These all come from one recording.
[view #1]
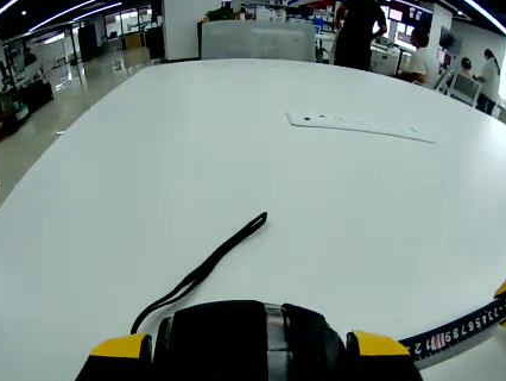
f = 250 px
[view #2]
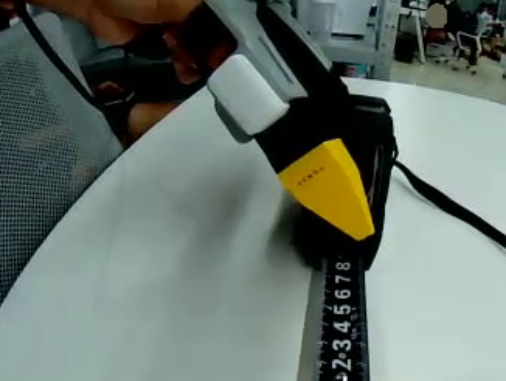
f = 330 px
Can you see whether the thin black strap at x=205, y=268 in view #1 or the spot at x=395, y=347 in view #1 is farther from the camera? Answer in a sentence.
It would be the thin black strap at x=205, y=268 in view #1.
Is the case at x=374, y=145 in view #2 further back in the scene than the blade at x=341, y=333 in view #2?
Yes
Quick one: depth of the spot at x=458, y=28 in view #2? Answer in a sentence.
I'd say 333.7 cm.
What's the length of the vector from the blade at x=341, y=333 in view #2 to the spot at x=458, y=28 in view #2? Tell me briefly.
About 466.0 cm.
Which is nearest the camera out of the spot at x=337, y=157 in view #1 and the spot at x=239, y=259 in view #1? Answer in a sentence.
The spot at x=239, y=259 in view #1 is nearer.
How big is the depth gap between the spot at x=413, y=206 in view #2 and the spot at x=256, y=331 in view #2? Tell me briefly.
by 7.0 cm
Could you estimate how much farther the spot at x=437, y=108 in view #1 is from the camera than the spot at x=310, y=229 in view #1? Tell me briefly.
Roughly 38.4 cm farther from the camera.
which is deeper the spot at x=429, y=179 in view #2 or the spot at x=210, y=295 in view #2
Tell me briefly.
The spot at x=429, y=179 in view #2, I'd say.
